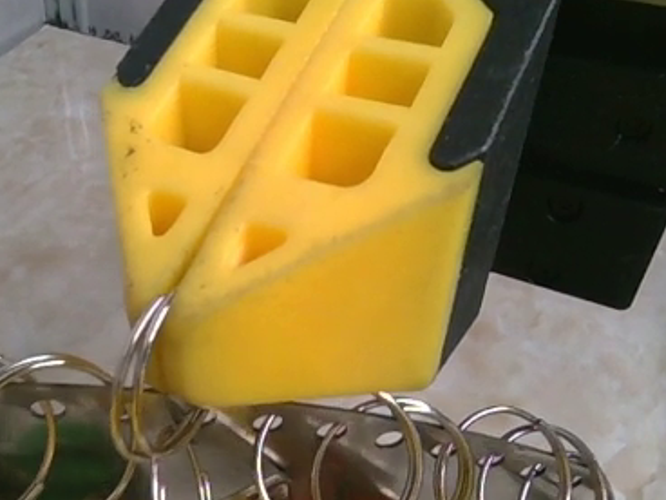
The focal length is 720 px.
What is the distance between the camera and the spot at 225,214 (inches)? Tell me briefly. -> 3.2 inches, roughly.
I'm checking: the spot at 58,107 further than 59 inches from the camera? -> No.
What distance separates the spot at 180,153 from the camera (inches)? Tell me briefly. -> Estimated at 3.4 inches.
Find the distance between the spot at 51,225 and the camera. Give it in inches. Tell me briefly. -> Depth: 20.8 inches.
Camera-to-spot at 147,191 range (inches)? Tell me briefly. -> 3.3 inches from the camera.
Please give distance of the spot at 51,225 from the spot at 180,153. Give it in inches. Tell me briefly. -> About 19.0 inches.
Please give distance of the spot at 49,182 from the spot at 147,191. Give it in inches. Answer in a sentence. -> The distance is about 21.0 inches.
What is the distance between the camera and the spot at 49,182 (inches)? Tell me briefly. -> Maybe 22.4 inches.
